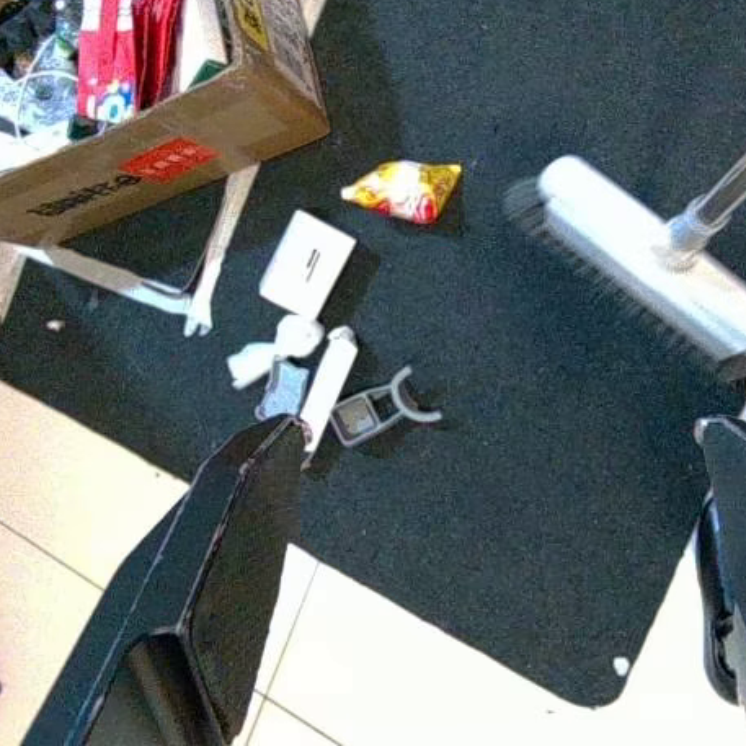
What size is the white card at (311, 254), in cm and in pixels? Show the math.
True span ≈ 10.5 cm
Edge pixels: (284, 309), (327, 223)
Span in pixels = √((327 - 284)² + (309 - 223)²) = 96 px
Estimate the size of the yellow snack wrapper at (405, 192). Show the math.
True span ≈ 11.9 cm
Edge pixels: (343, 188), (452, 195)
Span in pixels = √((452 - 343)² + (195 - 188)²) = 109 px
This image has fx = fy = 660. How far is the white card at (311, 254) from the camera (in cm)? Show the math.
Distance from the camera = focal length × true span / span in pixels = 660 × 10.5 / 96 = 72.2 cm
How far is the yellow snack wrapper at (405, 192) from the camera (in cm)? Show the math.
Distance from the camera = focal length × true span / span in pixels = 660 × 11.9 / 109 = 72.1 cm
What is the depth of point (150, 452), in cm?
83.2
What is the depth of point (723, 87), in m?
0.671
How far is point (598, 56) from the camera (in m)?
0.709
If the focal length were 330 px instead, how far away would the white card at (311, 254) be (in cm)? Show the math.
Distance from the camera = focal length × true span / span in pixels = 330 × 10.5 / 96 = 36.1 cm
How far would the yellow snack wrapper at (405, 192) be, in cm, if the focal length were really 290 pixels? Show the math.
Distance from the camera = focal length × true span / span in pixels = 290 × 11.9 / 109 = 31.7 cm
